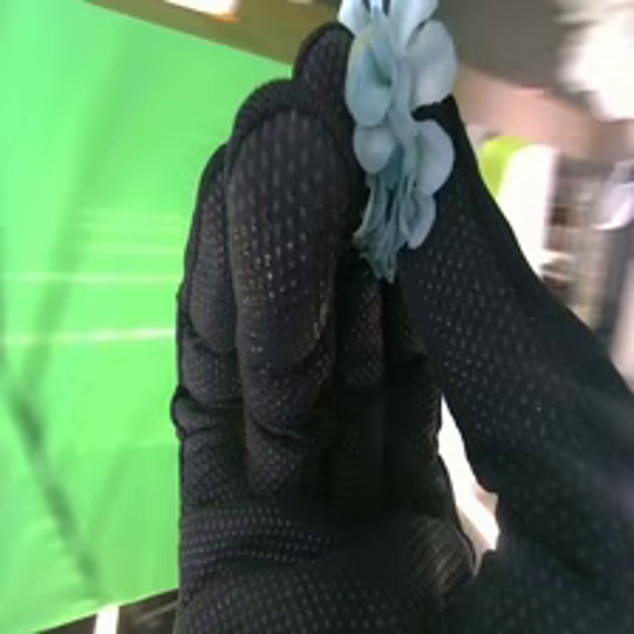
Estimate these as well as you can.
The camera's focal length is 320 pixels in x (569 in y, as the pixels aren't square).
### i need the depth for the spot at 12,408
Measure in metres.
~0.86 metres

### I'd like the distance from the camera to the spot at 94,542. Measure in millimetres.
~968 millimetres

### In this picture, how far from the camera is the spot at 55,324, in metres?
~0.87 metres

